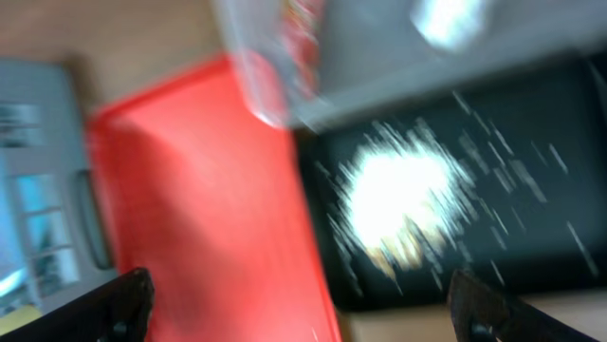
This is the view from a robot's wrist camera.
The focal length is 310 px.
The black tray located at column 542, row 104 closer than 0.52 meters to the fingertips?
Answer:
yes
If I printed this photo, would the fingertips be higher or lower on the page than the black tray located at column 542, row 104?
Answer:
lower
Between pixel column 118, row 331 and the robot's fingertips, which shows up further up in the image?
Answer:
the robot's fingertips
